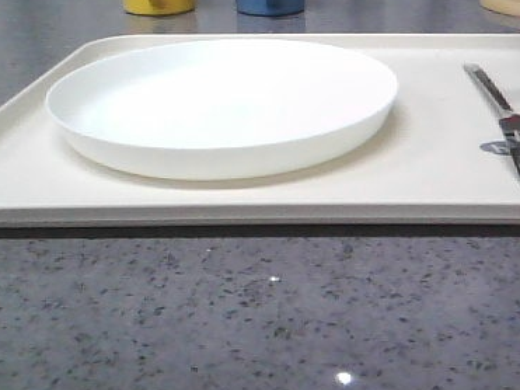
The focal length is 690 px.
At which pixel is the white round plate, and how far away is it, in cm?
(133, 98), 41.3 cm
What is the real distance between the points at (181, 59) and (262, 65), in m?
0.052
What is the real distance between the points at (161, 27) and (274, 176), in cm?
37.9
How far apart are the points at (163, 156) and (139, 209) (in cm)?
3.6
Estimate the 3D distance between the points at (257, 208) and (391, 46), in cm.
27.1
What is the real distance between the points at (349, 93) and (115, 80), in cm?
14.0
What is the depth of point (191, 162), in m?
0.291
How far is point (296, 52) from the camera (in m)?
0.450
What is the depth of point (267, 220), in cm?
26.5
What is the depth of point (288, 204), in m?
0.262
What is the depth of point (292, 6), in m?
0.639
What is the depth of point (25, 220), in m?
0.265
